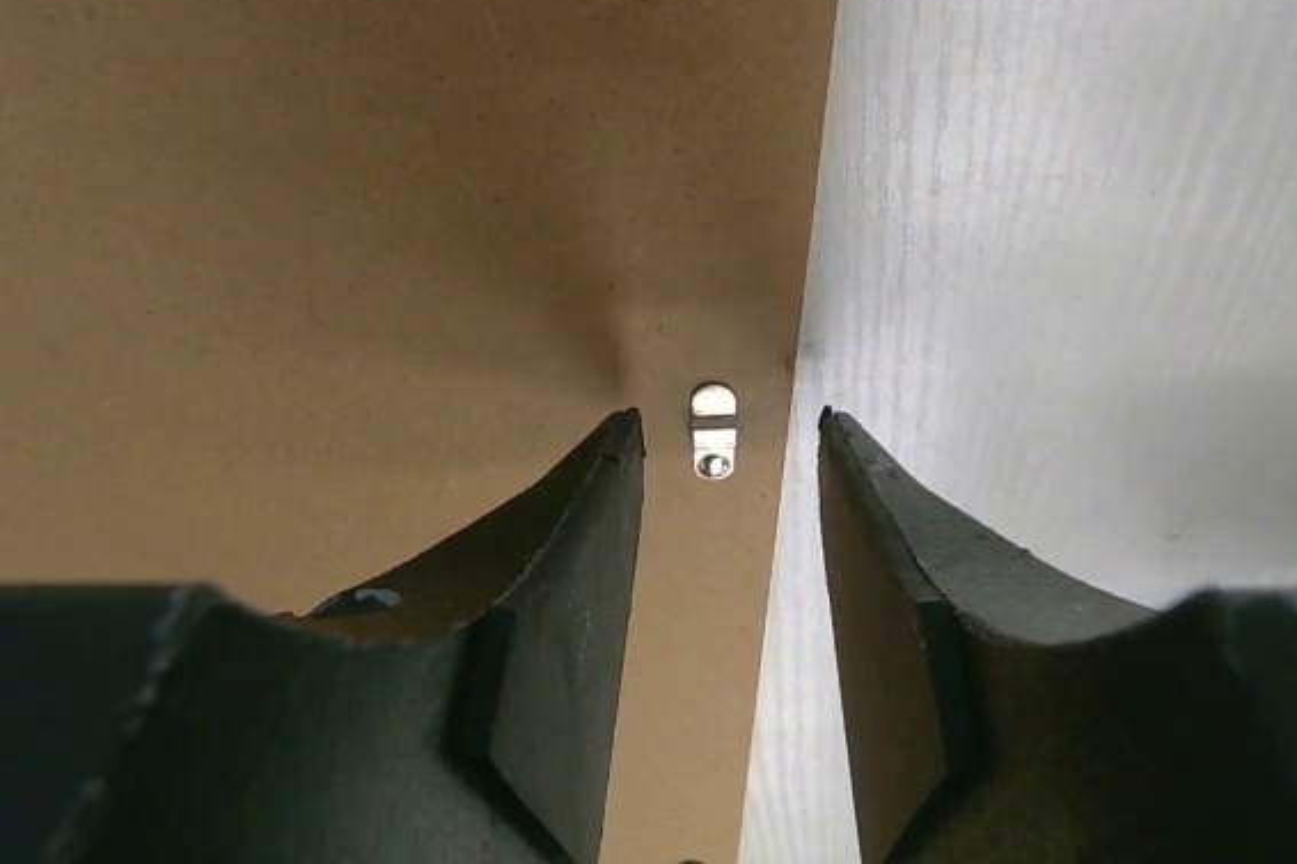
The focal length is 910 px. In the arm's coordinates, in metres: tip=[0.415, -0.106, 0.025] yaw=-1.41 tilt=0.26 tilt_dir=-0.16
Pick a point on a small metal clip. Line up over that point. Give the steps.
Small metal clip: pixel (716, 404)
Going straight down, the gripper lands at: (720, 391)
Offset right in the picture ≈ 0.000 m
Offset up in the picture ≈ -0.003 m
Picture right, in the arm's axes = (cos(yaw), sin(yaw)) = (cos(-1.41), sin(-1.41)) = (0.160, -0.987)
Picture up, in the arm's axes = (-sin(yaw), cos(yaw)) = (0.987, 0.160)
Move = offset right · picture right + offset up · picture up = 0.000 · (0.160, -0.987) + (-0.003) · (0.987, 0.160) = (-0.003, 0.000) m
Target = tip + move = (0.415, -0.106) + (-0.003, 0.000) = (0.412, -0.106) m
Distance to move = √((-0.003)² + 0.000²) = 0.003 m
Lined up already (within 0.02 m)? 0.003 < 0.02, so yes
